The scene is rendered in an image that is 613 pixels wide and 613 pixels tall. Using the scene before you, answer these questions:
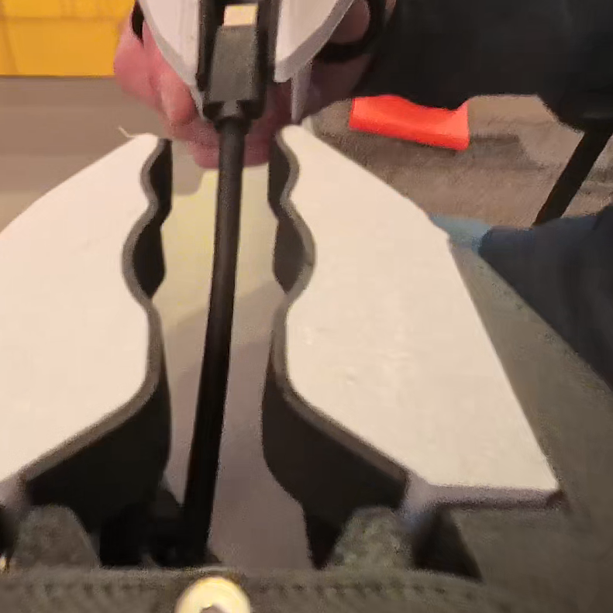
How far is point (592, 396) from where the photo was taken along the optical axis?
3.13 inches

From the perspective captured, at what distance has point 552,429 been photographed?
0.249 ft

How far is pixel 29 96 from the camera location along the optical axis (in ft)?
1.299

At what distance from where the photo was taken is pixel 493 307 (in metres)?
0.089

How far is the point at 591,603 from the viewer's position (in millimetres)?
64

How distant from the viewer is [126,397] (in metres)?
0.072

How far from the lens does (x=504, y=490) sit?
7.0 centimetres

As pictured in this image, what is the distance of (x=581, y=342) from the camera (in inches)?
12.98
